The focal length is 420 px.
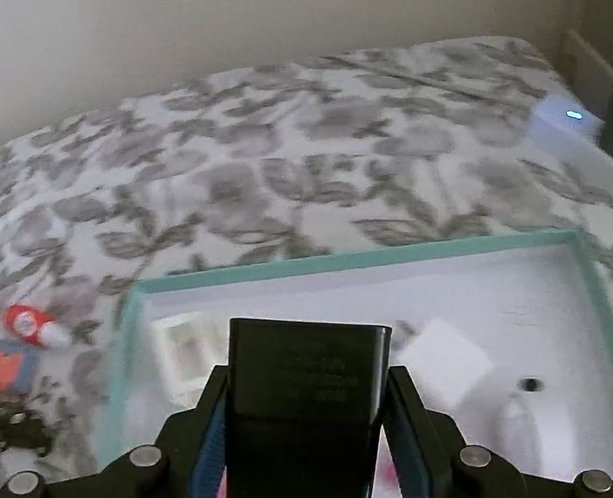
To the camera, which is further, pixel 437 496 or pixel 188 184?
pixel 188 184

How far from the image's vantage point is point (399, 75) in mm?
398

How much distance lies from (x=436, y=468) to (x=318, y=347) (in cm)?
4.1

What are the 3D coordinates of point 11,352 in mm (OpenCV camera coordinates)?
(-227, 77, 261)

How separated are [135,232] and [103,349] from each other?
0.104 m

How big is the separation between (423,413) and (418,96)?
34.8cm

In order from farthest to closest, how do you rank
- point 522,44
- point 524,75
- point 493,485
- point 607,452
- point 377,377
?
point 522,44 → point 524,75 → point 607,452 → point 377,377 → point 493,485

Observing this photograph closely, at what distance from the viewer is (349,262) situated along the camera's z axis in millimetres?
253

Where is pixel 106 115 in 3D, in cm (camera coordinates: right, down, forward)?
(-24.2, -16.5, 45.7)

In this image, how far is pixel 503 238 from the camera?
0.785 ft

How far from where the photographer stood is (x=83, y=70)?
18.08 inches

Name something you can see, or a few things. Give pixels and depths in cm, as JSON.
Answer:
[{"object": "teal-rimmed white tray", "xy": [601, 307], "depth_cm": 20.6}, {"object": "black plug adapter", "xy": [306, 418], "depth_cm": 9.7}]

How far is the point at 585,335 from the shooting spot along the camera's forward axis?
0.713 feet

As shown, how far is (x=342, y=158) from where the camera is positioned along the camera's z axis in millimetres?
327

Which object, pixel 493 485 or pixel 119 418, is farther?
pixel 119 418

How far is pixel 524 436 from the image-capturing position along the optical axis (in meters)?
0.179

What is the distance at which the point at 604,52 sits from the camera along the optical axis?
377 millimetres
